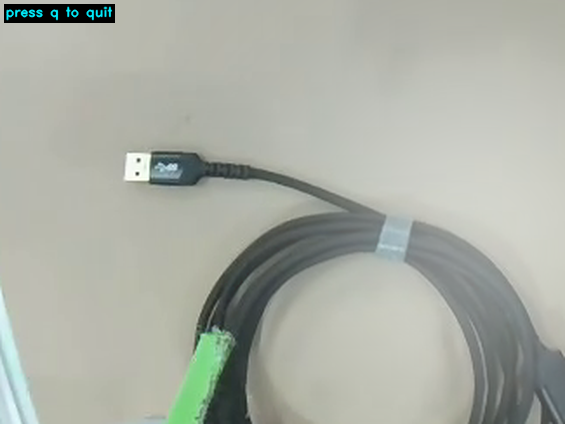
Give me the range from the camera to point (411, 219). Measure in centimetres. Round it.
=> 25 centimetres.
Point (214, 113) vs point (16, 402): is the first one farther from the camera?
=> No.
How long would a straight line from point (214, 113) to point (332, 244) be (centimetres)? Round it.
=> 8 centimetres.
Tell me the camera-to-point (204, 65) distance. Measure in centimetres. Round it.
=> 28 centimetres.
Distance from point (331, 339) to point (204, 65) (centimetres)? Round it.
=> 13 centimetres.
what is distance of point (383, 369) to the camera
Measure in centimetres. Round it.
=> 27 centimetres.
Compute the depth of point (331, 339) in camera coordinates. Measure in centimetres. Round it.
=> 27 centimetres.
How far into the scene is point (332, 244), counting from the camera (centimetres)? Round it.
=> 25 centimetres.
